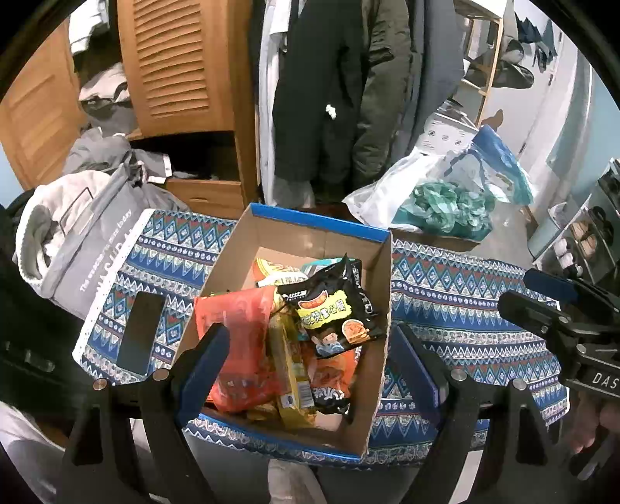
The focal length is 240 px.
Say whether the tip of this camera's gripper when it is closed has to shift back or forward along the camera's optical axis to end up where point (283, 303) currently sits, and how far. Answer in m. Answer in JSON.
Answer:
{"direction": "forward", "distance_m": 0.138}

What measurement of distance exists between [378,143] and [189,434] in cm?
67.1

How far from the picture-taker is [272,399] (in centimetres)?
24.8

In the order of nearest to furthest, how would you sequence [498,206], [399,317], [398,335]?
[398,335], [399,317], [498,206]

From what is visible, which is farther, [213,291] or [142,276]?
[142,276]

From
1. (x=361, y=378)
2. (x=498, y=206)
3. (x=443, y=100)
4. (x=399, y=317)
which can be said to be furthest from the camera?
(x=498, y=206)

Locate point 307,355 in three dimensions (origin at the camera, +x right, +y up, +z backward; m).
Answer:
(-0.002, -0.123, -0.293)

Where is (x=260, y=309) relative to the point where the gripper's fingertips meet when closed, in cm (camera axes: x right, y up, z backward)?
(-5.1, -1.7, -11.8)

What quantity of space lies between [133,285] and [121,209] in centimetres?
19.4

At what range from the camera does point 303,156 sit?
557 mm

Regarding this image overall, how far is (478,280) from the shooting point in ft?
1.40

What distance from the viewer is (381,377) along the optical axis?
0.22 meters

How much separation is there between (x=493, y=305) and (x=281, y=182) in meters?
0.69

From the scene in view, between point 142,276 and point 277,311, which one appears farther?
point 142,276

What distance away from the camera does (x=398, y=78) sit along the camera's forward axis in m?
0.36

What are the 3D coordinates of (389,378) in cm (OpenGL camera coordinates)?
(11.9, -17.4, -30.7)

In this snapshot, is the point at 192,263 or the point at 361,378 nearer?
the point at 361,378

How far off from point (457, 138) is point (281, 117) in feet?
1.91

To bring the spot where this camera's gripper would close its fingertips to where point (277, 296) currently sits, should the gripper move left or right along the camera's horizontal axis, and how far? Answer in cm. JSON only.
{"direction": "left", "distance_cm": 3.5}

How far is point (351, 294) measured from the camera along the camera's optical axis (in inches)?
9.26

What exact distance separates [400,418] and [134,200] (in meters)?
0.71

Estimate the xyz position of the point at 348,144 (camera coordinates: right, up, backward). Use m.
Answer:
(0.101, 0.293, -0.541)

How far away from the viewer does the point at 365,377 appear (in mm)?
267

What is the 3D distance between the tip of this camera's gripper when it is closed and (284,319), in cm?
17.9

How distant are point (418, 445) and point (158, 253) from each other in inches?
23.08

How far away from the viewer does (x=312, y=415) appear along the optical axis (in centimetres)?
23.8

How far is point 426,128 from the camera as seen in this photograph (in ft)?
2.01
